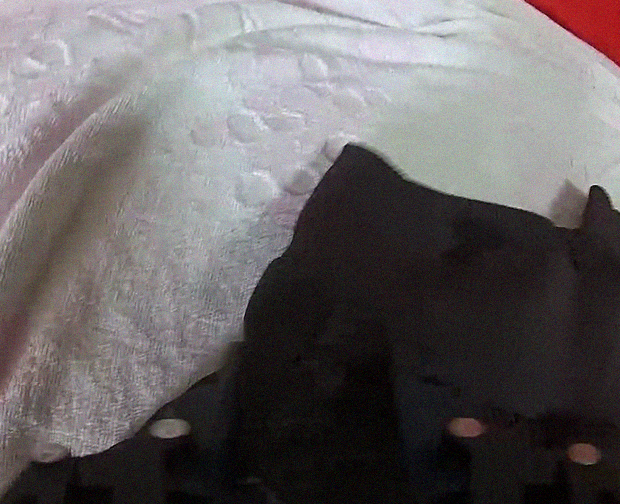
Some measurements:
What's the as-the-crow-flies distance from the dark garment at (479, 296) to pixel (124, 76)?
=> 204 millimeters
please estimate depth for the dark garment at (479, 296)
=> 144 millimeters
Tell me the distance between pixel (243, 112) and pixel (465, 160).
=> 132 millimeters
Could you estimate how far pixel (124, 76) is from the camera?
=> 188 millimeters
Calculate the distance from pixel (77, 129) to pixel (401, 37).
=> 234 millimeters
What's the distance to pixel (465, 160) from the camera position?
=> 226 millimeters
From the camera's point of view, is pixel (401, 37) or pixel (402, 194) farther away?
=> Pixel (401, 37)
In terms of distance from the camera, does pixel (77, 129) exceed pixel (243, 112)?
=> No
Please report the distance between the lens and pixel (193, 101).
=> 187 millimeters
